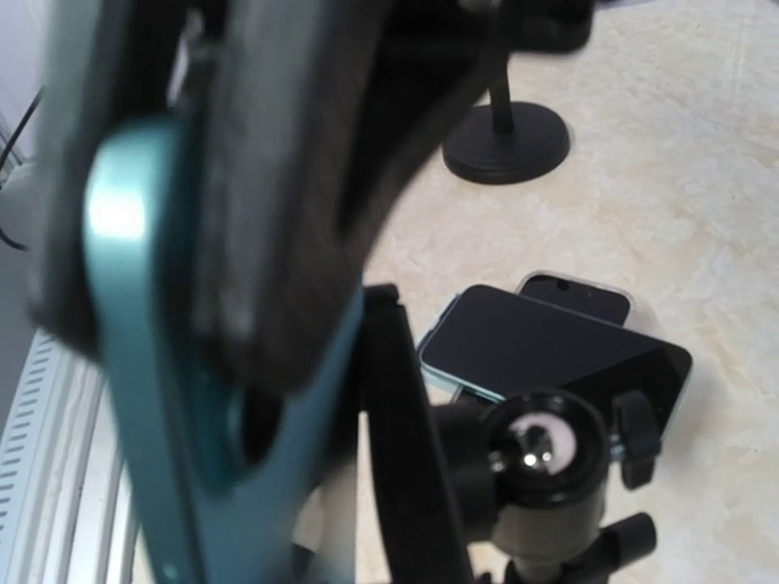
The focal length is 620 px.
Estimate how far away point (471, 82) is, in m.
0.093
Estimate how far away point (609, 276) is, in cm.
41.3
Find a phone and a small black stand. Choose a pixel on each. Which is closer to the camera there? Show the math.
Phone: pixel (502, 343), depth ≈ 35.5 cm
Small black stand: pixel (506, 142), depth ≈ 51.8 cm
Compare the depths: 35.5 < 51.8
Closer: phone
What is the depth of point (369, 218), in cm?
7.1
